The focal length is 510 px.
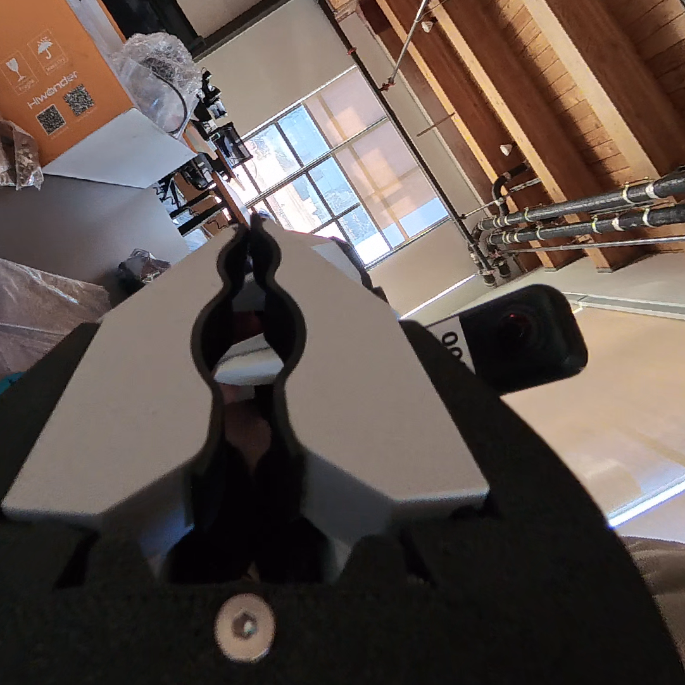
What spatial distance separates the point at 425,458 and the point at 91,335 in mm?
59

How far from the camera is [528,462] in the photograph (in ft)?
0.258

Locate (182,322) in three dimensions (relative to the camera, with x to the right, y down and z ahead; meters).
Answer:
(-0.031, -0.004, 0.092)

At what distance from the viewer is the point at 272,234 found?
11.8 centimetres

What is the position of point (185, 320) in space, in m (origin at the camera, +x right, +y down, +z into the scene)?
(-0.030, -0.005, 0.092)

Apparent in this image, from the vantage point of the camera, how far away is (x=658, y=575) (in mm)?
350

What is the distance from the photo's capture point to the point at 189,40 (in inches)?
74.58

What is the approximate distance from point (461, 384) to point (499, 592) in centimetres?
3.2

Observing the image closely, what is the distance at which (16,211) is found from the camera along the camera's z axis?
0.271 metres

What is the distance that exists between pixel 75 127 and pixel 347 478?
0.349 meters

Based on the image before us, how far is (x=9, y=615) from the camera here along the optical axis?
0.163 ft

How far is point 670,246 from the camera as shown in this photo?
462.3 cm

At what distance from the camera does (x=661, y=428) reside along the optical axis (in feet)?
9.574

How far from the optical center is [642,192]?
346.7 centimetres

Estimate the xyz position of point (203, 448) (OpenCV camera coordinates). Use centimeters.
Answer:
(-2.0, 1.4, 7.2)
